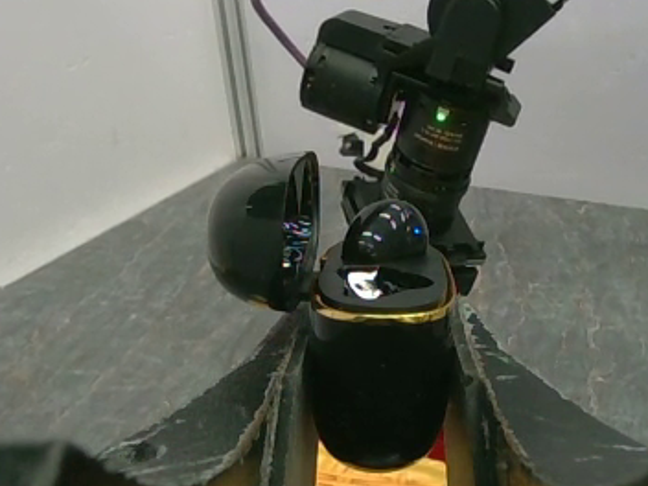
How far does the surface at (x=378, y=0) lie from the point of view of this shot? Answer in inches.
Maybe 33.6 inches.
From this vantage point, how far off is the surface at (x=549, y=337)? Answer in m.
0.556 meters, roughly.
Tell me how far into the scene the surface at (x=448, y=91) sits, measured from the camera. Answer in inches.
The depth is 16.9 inches.
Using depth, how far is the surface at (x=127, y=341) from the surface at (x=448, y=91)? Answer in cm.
About 34.9 centimeters, straight-line.
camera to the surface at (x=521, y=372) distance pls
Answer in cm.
10.3 centimeters or so.
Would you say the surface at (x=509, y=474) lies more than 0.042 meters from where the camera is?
yep
